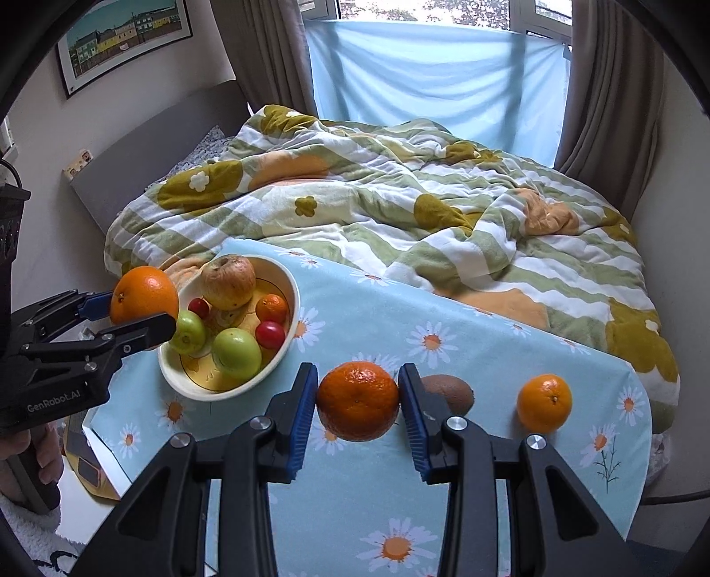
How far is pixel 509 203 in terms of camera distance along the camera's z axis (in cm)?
61.4

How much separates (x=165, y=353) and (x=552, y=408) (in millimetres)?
426

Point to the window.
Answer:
[432, 13]

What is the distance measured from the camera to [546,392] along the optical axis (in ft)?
0.628

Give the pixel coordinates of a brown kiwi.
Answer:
(451, 392)

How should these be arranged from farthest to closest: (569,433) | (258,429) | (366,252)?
(366,252), (569,433), (258,429)

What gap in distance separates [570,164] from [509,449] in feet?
4.511

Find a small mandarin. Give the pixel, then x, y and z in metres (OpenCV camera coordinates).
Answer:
(270, 307), at (-0.093, 0.004, 0.291)

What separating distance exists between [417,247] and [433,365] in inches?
11.87

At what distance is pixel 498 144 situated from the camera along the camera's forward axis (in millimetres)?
1069

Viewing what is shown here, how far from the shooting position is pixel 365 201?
0.697 m

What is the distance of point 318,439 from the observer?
0.240m

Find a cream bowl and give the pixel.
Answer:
[284,350]

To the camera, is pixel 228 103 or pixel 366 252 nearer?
pixel 366 252

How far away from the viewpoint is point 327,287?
34.6cm

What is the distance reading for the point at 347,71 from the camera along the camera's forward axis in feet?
3.499

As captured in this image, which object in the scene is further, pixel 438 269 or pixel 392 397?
pixel 438 269

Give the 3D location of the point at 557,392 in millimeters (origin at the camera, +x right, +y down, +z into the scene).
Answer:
(182, 80, 186)

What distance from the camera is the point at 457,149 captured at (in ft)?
2.871

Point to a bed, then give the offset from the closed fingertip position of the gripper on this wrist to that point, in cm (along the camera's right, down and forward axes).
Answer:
(399, 199), offset (11.3, -30.6, 54.0)

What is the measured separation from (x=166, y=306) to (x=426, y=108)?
4.769 ft

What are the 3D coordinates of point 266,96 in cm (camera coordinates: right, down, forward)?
(-48.9, -113.7, 112.2)

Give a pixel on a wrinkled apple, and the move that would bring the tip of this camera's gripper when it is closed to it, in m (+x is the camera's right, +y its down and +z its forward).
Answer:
[229,281], offset (-0.144, -0.061, 0.158)
